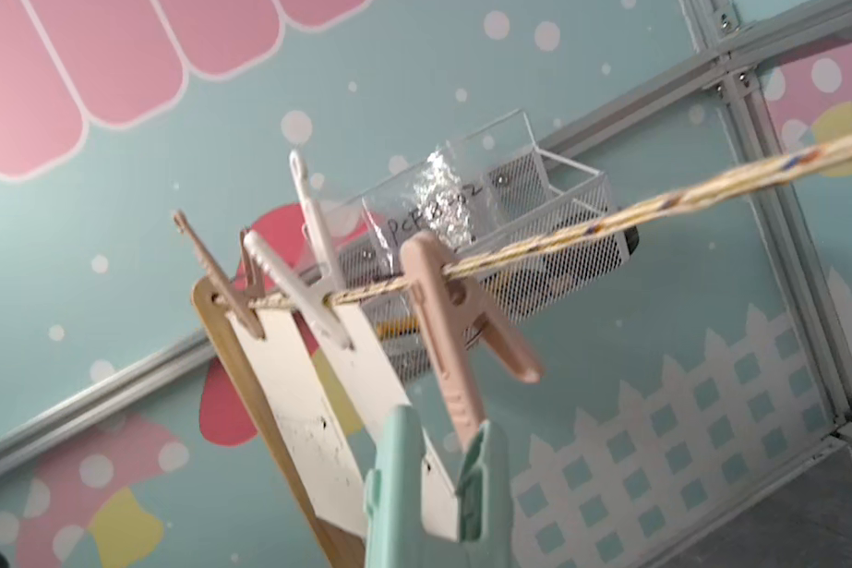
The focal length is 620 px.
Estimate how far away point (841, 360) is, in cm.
73.9
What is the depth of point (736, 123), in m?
0.694
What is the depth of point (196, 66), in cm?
60.2
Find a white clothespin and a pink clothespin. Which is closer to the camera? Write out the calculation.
White clothespin: at (308, 295), depth ≈ 25.4 cm
Pink clothespin: at (456, 307), depth ≈ 18.2 cm
Comparison: 18.2 < 25.4
Closer: pink clothespin
